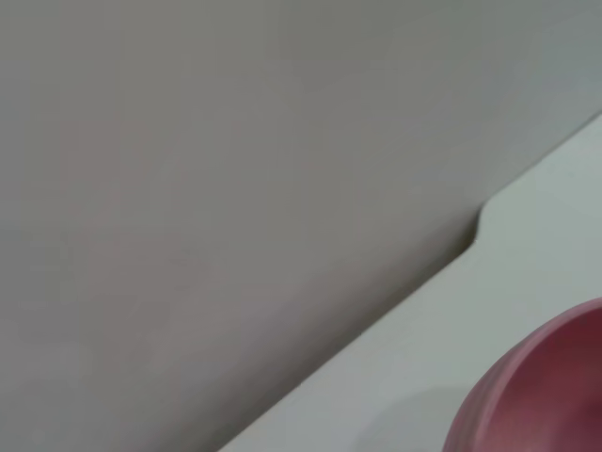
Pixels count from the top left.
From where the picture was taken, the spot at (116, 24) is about 20.1 cm away.
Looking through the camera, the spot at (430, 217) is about 42.5 cm away.
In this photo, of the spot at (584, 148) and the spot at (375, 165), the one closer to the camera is the spot at (375, 165).
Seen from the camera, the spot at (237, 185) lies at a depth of 27.7 cm.
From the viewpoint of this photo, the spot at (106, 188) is 23.1 cm away.
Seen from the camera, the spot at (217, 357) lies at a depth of 33.7 cm.
